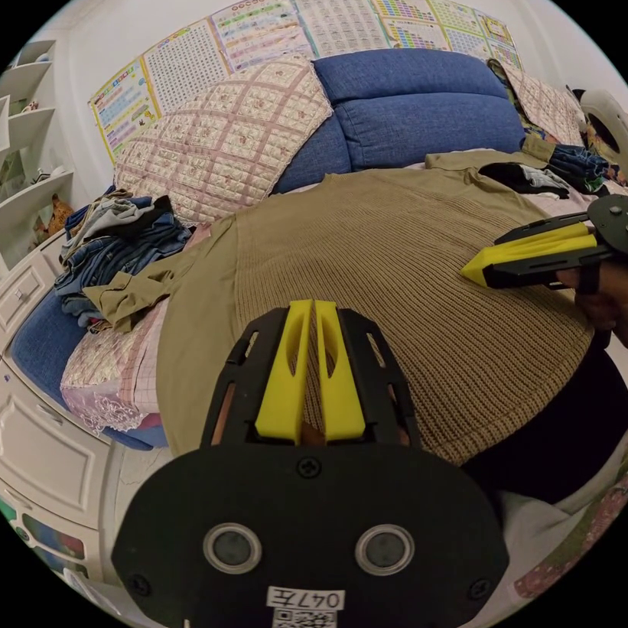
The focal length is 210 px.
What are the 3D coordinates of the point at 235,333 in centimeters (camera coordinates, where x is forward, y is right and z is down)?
(44.4, -16.9, 4.4)

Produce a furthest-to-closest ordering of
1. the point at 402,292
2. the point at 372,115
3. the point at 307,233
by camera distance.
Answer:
the point at 372,115 → the point at 307,233 → the point at 402,292

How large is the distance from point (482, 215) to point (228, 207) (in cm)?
131.2

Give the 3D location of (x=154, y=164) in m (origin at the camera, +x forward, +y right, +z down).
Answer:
(1.024, -1.128, -1.037)

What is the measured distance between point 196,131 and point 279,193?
0.737m

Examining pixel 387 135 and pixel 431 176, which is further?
pixel 387 135

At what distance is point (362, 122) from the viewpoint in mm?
972

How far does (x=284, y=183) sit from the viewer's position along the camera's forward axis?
1151mm

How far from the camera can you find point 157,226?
38.60 inches

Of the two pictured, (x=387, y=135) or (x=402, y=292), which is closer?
(x=402, y=292)

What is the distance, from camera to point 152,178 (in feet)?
3.505

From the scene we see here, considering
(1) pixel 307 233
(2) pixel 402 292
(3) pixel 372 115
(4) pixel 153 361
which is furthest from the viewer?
(3) pixel 372 115

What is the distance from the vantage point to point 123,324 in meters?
0.652

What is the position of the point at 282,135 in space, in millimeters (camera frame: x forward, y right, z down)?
(981, -185, -1042)

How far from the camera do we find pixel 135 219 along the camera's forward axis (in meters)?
0.836

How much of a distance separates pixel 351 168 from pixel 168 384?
146.7 centimetres

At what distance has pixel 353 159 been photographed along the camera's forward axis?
1143 mm

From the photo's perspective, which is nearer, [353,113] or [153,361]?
[153,361]

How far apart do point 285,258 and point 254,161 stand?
2.980ft

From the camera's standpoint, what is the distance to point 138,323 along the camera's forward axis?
2.298ft

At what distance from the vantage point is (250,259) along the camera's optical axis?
651 millimetres

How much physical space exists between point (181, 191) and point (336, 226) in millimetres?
1175

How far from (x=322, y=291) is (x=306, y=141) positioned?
1.130 meters
